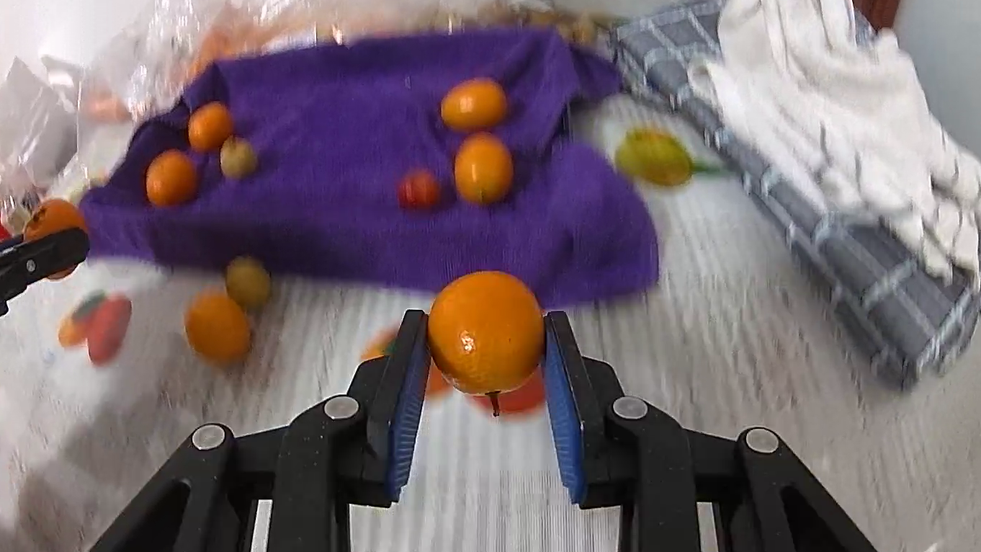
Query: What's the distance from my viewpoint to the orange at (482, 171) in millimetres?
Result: 226 mm.
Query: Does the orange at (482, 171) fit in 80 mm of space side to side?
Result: Yes.
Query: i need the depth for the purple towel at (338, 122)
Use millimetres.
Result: 312 mm.
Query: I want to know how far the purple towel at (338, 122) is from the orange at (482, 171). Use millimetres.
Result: 145 mm.
